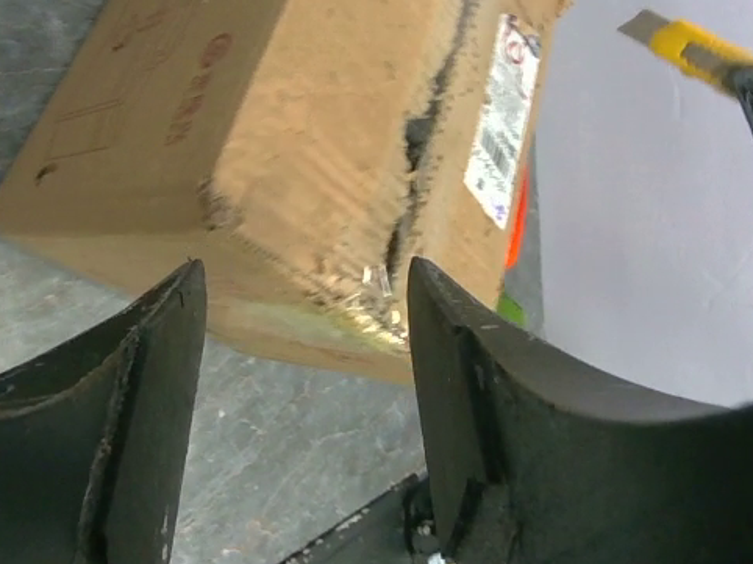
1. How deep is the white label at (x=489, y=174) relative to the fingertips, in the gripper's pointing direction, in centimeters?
12.7 centimeters.
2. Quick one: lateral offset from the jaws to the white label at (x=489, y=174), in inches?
Right 3.6 inches.
